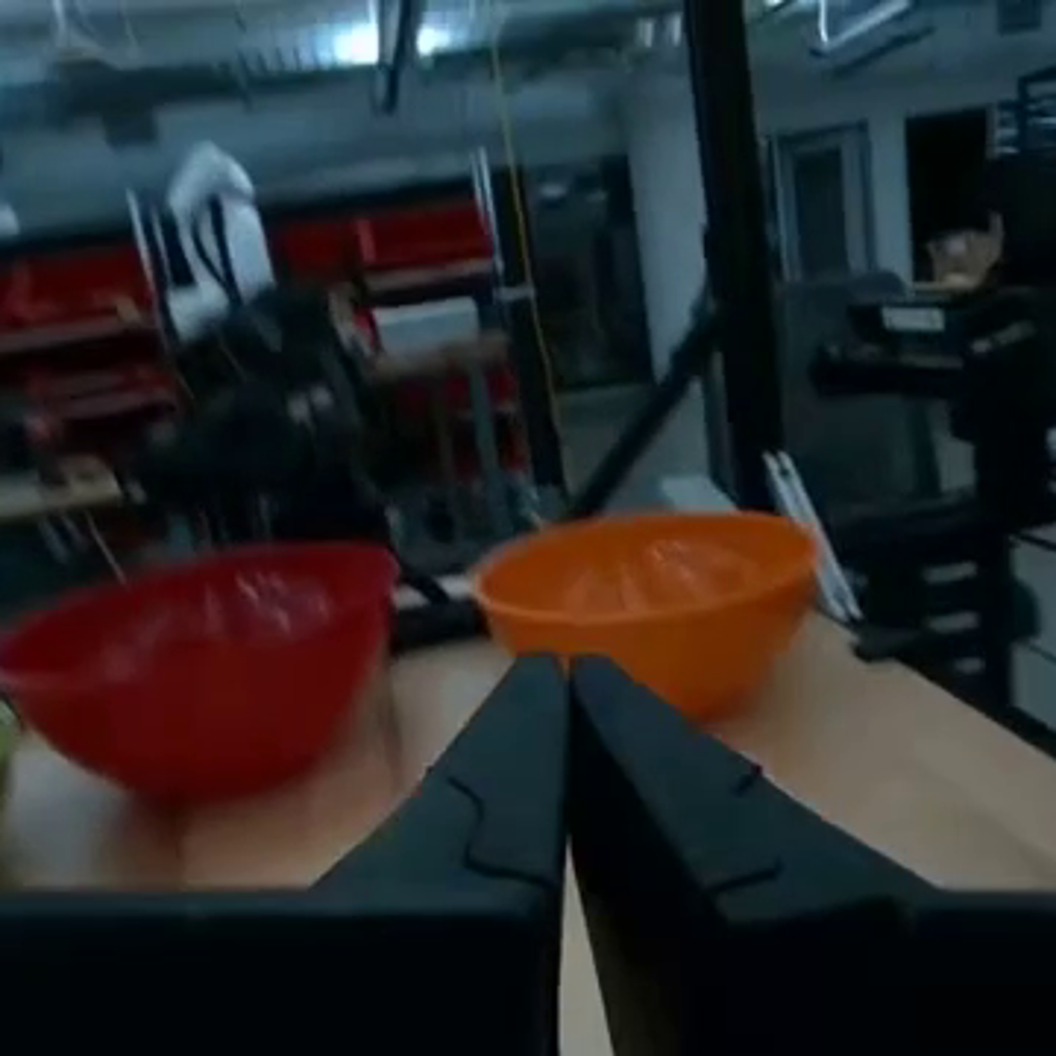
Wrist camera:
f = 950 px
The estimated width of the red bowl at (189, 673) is 202 millimeters.
